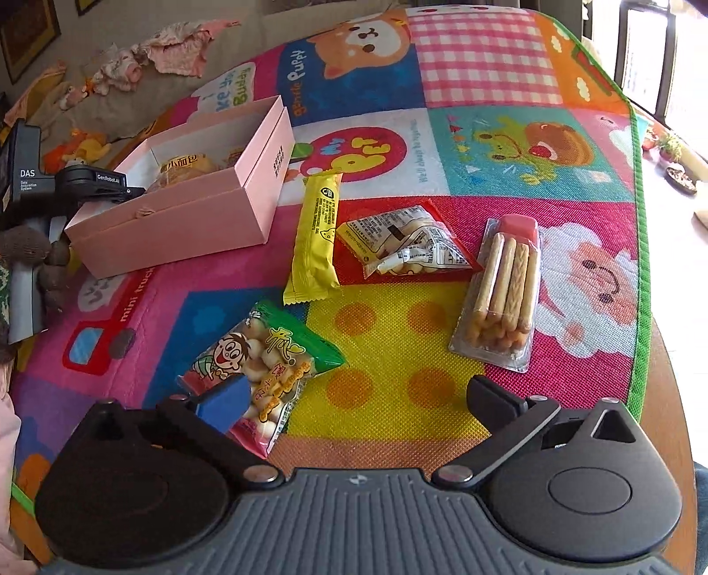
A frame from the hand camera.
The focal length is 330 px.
### Give me the difference in range between the spot at pixel (473, 202) and the spot at pixel (457, 311), the first being farther. I need it in mm. Format: JSON
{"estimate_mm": 64}

### the mat seen at (390, 398) vs the spot at pixel (162, 240), which is further away
Format: JSON
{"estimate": "spot at pixel (162, 240)"}

### For the log: distance between the spot at pixel (391, 70) and the mat seen at (390, 398), in mm? Format: JSON
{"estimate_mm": 409}

### Can you tell how far the spot at pixel (129, 161) is from the camera, in mm? Format: JSON
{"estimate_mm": 305}

